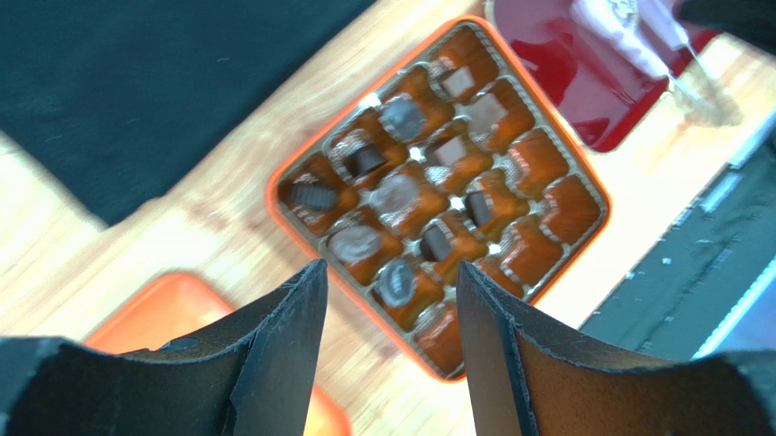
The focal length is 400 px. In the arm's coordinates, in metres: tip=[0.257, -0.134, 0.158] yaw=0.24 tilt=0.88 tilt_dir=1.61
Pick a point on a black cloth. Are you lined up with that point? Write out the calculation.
Black cloth: pixel (136, 76)
Spot straight below the gripper: (350, 245)
Gap right in the image ≈ -0.136 m
Gap up in the image ≈ 0.106 m
Image right, in the arm's axes = (cos(yaw), sin(yaw)) = (cos(0.24), sin(0.24)) = (0.971, 0.238)
Image up, in the arm's axes = (-sin(yaw), cos(yaw)) = (-0.238, 0.971)
Move = gap right × image right + gap up × image up = -0.136 × (0.971, 0.238) + 0.106 × (-0.238, 0.971) = (-0.157, 0.071) m
New position = tip + move = (0.257, -0.134) + (-0.157, 0.071) = (0.100, -0.063) m
Distance to move = √((-0.157)² + 0.071²) = 0.172 m
Lined up (within 0.02 m)? 0.172 ≥ 0.02, so no
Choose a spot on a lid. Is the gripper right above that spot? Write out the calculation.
Lid: pixel (602, 92)
Spot straight below the gripper: (350, 245)
Gap right in the image ≈ 0.222 m
Gap up in the image ≈ 0.129 m
Image right, in the arm's axes = (cos(yaw), sin(yaw)) = (cos(0.24), sin(0.24)) = (0.971, 0.238)
Image up, in the arm's axes = (-sin(yaw), cos(yaw)) = (-0.238, 0.971)
Move = gap right × image right + gap up × image up = 0.222 × (0.971, 0.238) + 0.129 × (-0.238, 0.971) = (0.185, 0.178) m
New position = tip + move = (0.257, -0.134) + (0.185, 0.178) = (0.442, 0.044) m
Distance to move = √(0.185² + 0.178²) = 0.257 m
Lined up (within 0.02 m)? 0.257 ≥ 0.02, so no
